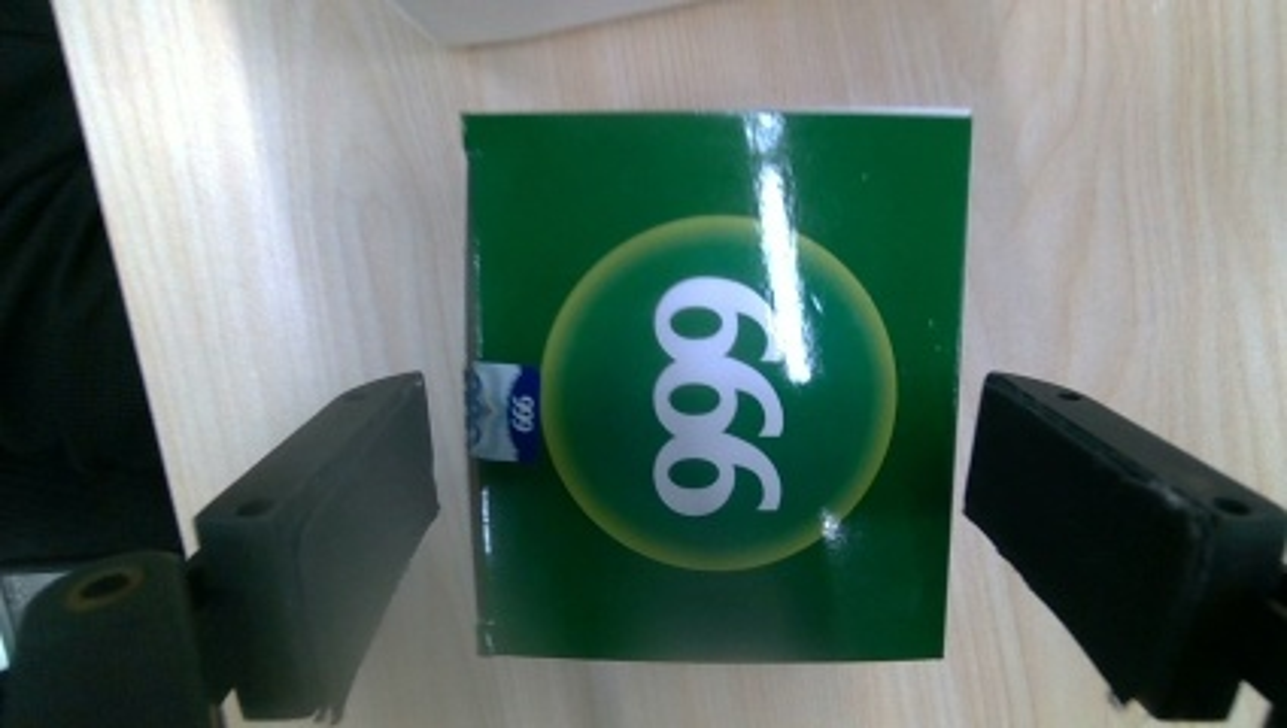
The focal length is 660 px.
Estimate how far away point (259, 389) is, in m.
0.181
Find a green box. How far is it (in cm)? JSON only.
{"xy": [717, 253], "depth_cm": 9.6}
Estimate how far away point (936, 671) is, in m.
0.182
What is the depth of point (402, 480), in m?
0.085
